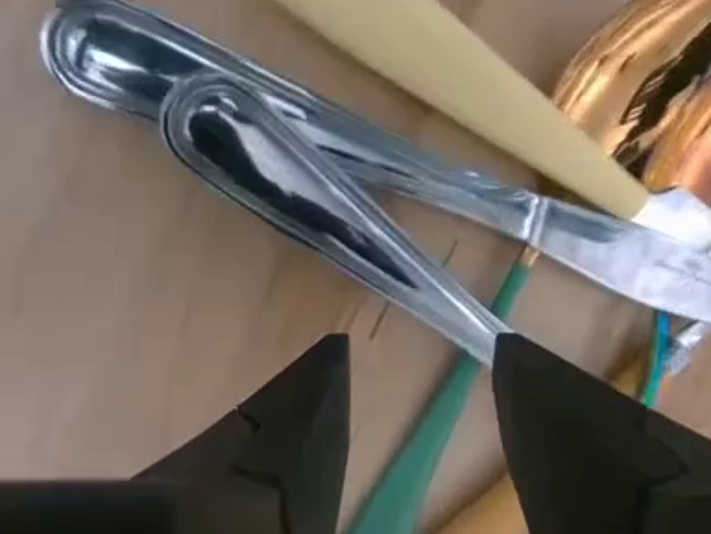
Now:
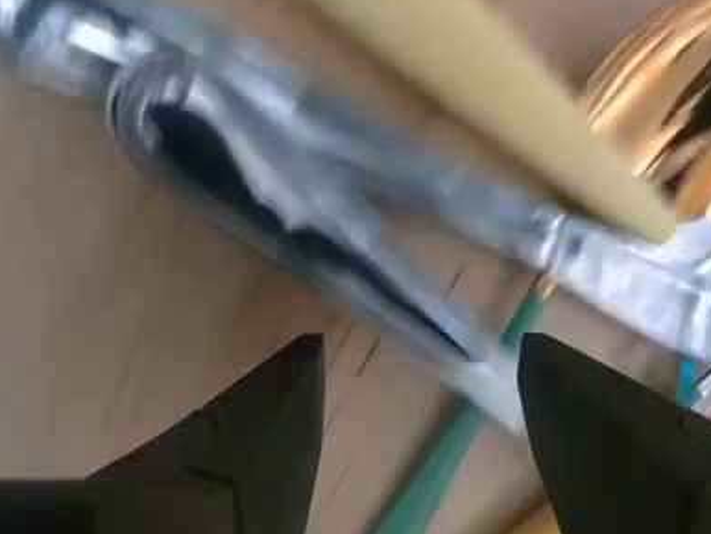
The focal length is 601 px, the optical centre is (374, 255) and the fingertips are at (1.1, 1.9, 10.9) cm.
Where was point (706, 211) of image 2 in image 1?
[670, 187]
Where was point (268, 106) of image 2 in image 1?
[287, 113]
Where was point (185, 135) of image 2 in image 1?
[224, 142]
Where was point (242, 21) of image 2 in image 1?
[262, 46]
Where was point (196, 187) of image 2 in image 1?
[231, 184]
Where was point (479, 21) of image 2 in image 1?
[458, 34]
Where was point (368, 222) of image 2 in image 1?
[375, 208]
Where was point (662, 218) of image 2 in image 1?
[630, 195]
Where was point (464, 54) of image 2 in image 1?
[446, 63]
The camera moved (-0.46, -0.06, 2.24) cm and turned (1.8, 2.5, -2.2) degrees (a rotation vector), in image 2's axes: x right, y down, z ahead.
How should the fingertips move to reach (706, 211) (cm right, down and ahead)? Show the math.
Same point in image 1: (670, 187)
Lens distortion: small
Without the rotation = (670, 187) rotated by (-1.8, -2.5, 2.2) degrees = (639, 218)
Parallax in x = 639 − 706 = -67 px
Pixels from centre = 639 − 374 = 265 px
Depth = (focal length × move right − pixels from centre × move ahead) ÷ parallax = (601 × (-0.46) − 265 × 2.24) ÷ (-67) = (-276.46 − 593.6) ÷ (-67) = -870.06 ÷ (-67) = 13.0 cm
Right of the camera = (x − centre x) × depth ÷ focal length = (706 − 374) × 13.0 ÷ 601 = 7.2 cm
Down from the camera = (y − centre y) × depth ÷ focal length = (211 − 255) × 13.0 ÷ 601 = -1.0 cm
Offset = (right, down, depth) − fingertips = (7.2, -1.0, 13.0) − (1.1, 1.9, 10.9) = (6.1, -2.9, 2.1) cm
Between the fingers? no
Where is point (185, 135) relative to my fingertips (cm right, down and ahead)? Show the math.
Same point in image 1: (224, 142)
Lens distortion: small
Without the rotation = (224, 142) rotated by (-1.8, -2.5, 2.2) degrees = (201, 154)
Parallax in y = 154 − 135 = 19 px
Pixels from centre = 154 − 255 = -101 px
Depth = (focal length × move down − pixels from centre × move ahead) ÷ parallax = (601 × (-0.06) − (-101) × 2.24) ÷ 19 = (-36.06 − (-226.24)) ÷ 19 = 190.18 ÷ 19 = 10.0 cm
Right of the camera = (x − centre x) × depth ÷ focal length = (185 − 374) × 10.0 ÷ 601 = -3.1 cm
Down from the camera = (y − centre y) × depth ÷ focal length = (135 − 255) × 10.0 ÷ 601 = -2.0 cm
Offset = (right, down, depth) − fingertips = (-3.1, -2.0, 10.0) − (1.1, 1.9, 10.9) = (-4.2, -3.9, -0.9) cm
Between the fingers? no
